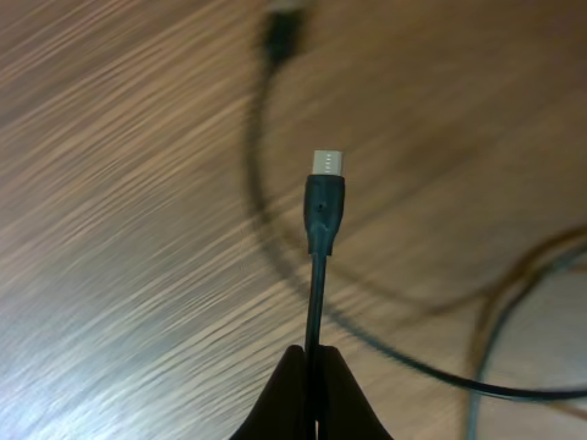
the spot at pixel x=477, y=130 camera range (meters): 0.154
range to the spot at pixel x=416, y=320 (meters): 0.151
the spot at pixel x=186, y=378 z-depth (meters): 0.158
